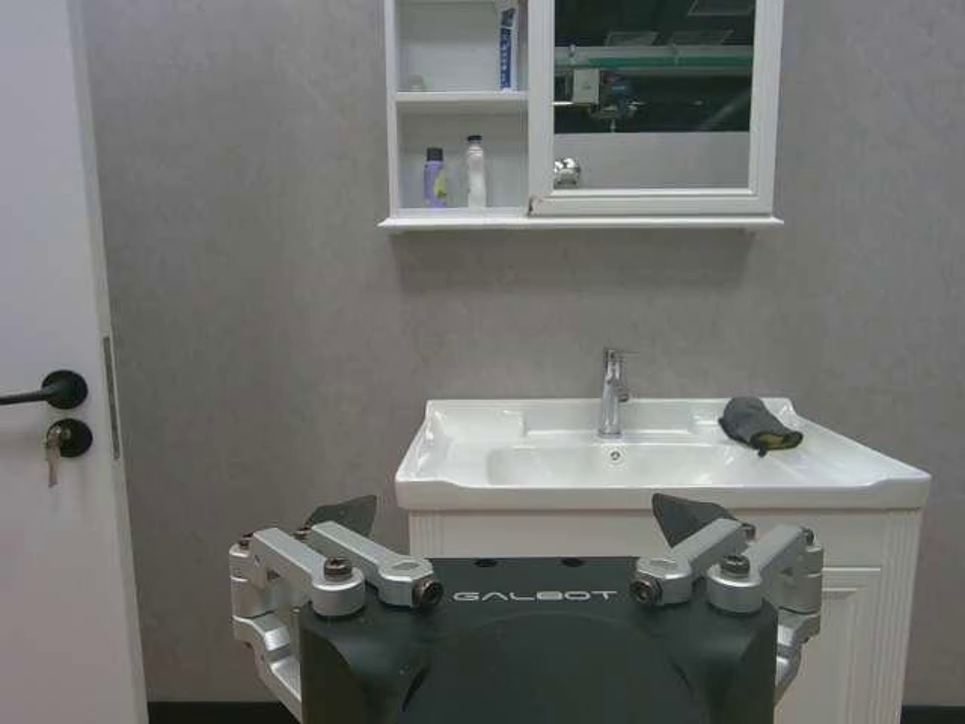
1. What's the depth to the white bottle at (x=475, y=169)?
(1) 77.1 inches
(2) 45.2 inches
2
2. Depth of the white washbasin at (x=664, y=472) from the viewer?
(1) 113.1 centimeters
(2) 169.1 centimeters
1
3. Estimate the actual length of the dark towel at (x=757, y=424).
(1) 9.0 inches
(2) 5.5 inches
2
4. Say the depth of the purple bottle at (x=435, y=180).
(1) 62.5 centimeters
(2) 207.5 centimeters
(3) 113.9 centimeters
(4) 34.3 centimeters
3
